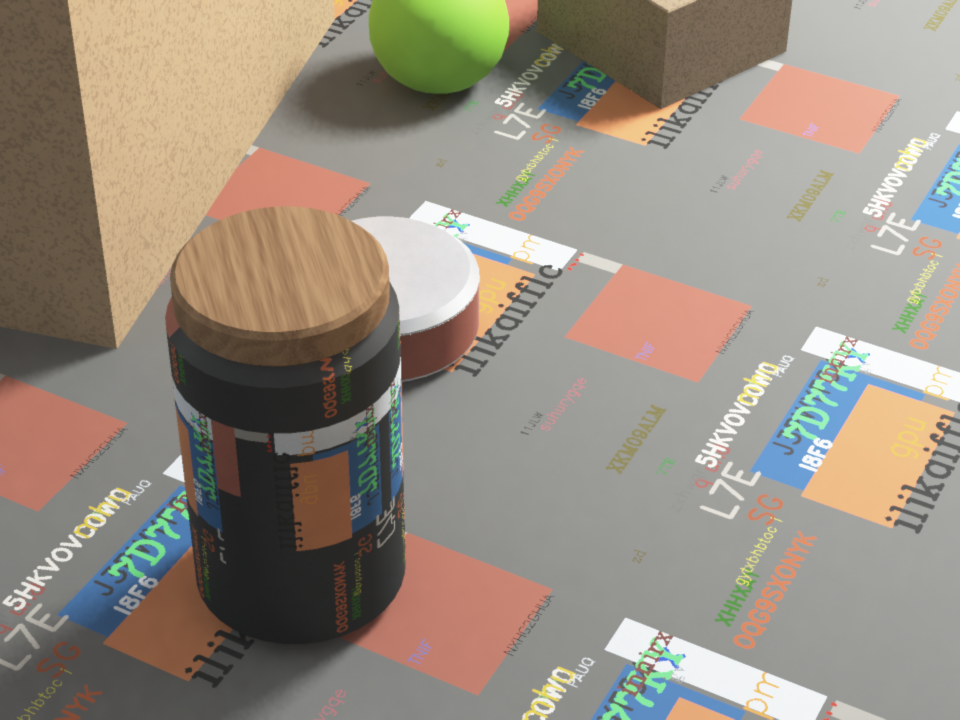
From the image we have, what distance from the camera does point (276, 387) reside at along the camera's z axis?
683 millimetres

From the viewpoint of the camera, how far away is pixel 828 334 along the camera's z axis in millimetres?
919

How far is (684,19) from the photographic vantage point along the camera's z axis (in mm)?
1034

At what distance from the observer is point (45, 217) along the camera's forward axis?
2.853 ft

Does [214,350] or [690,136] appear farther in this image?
[690,136]

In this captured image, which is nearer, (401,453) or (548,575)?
(401,453)

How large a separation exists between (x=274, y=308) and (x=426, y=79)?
38.2cm

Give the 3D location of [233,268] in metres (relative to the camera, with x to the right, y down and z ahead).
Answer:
(-0.085, -0.032, 0.701)

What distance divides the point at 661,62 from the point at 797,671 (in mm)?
389

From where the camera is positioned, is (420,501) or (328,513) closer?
(328,513)

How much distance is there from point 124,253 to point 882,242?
35.8 cm

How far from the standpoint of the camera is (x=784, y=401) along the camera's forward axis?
88.3 cm

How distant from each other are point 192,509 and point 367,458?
2.96 inches

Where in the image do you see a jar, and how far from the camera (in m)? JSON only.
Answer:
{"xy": [289, 421], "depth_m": 0.693}

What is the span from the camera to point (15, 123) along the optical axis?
2.759 feet

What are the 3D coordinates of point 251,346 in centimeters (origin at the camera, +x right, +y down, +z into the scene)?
(-7.6, -0.5, 67.7)

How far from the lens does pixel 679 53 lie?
3.429 feet

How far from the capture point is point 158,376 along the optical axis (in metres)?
0.893
